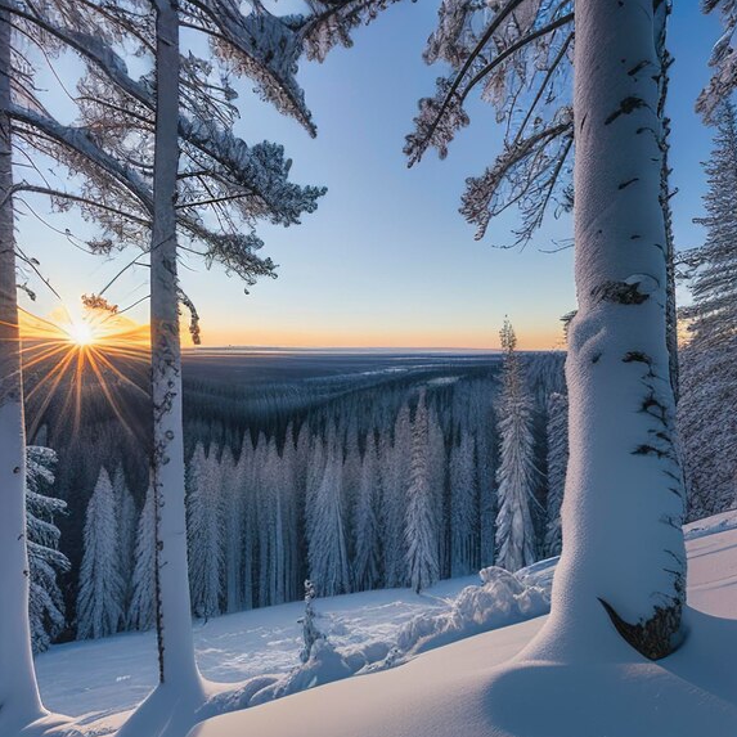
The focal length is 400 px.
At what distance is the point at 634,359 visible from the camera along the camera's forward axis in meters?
1.89

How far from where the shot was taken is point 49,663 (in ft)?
75.6

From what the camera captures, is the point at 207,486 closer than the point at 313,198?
No

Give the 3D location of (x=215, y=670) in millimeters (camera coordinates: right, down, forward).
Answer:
(-7291, 14453, 19765)

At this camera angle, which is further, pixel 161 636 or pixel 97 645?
pixel 97 645

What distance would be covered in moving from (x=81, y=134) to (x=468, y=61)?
4122 millimetres

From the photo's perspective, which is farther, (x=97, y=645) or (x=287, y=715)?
(x=97, y=645)

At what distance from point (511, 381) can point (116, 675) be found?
80.3ft

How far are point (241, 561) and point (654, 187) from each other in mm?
40396

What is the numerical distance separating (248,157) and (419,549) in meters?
28.4

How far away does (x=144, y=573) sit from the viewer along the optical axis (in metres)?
27.7

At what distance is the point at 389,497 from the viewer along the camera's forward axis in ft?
113

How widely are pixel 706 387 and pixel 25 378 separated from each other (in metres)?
17.2

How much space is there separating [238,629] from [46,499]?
68.9 feet

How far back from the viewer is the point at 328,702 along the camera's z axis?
2.25 metres

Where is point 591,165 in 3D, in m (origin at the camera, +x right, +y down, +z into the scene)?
(1.22, -1.11, 2.10)

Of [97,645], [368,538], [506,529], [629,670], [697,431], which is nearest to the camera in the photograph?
[629,670]

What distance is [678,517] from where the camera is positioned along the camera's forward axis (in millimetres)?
1859

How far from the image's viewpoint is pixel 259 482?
37.6 metres

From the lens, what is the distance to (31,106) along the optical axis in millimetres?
5427

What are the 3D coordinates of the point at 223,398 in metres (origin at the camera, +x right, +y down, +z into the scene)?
(-19.10, 3.83, 53.30)

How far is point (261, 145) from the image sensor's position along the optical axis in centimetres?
457

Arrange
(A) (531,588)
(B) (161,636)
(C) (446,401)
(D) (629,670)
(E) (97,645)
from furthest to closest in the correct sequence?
(C) (446,401) > (E) (97,645) > (B) (161,636) > (A) (531,588) > (D) (629,670)
